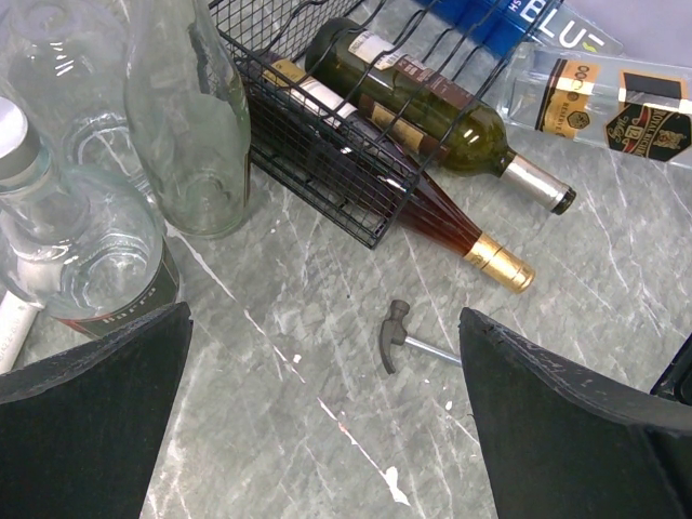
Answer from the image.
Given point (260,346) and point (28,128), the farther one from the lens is point (260,346).
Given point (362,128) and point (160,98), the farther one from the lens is point (362,128).
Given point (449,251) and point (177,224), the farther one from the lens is point (449,251).
